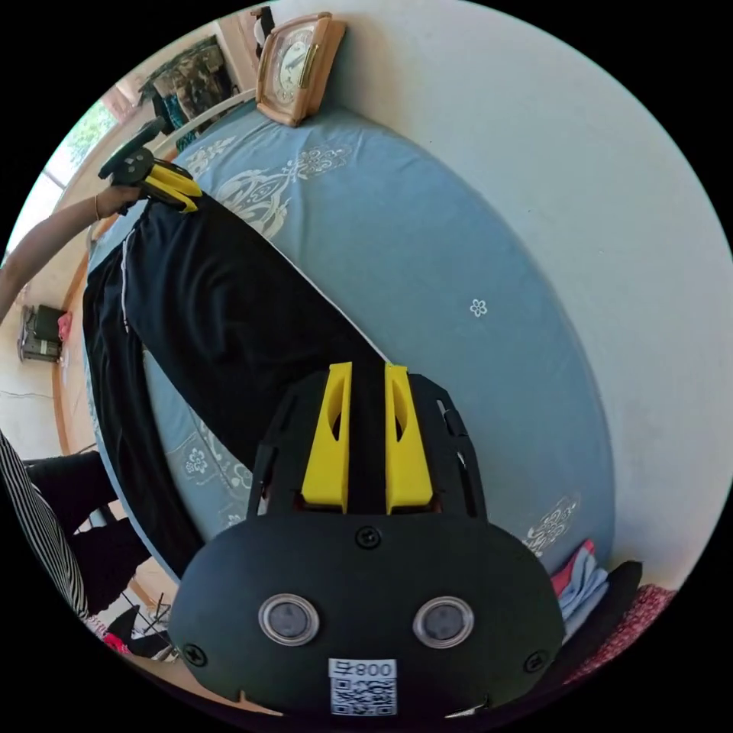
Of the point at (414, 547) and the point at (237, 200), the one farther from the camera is the point at (237, 200).
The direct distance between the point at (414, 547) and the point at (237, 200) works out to 42.8 cm.
